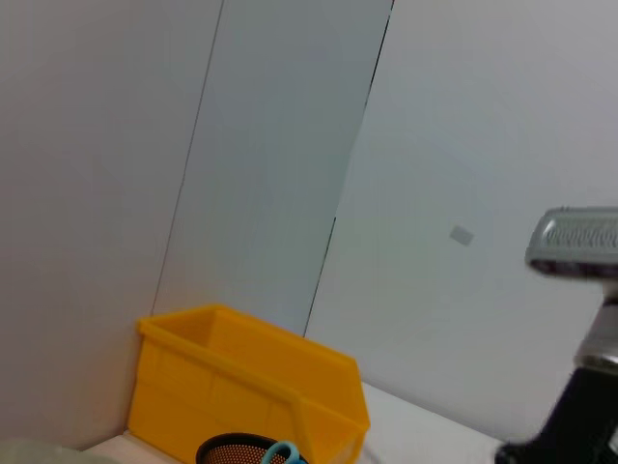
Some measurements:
Question: Is the distance from the camera to pixel [105, 276] greater than the distance to pixel [524, 332]? Reply YES or NO.
Answer: NO

Question: Camera distance of pixel [436, 318]? Give it in centimetres.
Answer: Maybe 89.1 cm.

Question: How far is pixel [293, 424] from where the picture was taken? Give it in centimetres.
Answer: It's roughly 50.8 cm from the lens.

Question: How much more remote from the camera is pixel [550, 69] than pixel [100, 388]? Give it in centimetres.
Answer: Pixel [550, 69] is 27.4 cm farther back.

Question: What's the 3D distance pixel [524, 332] to pixel [293, 424]? Give it in centimetres.
Answer: Estimated: 47.0 cm.

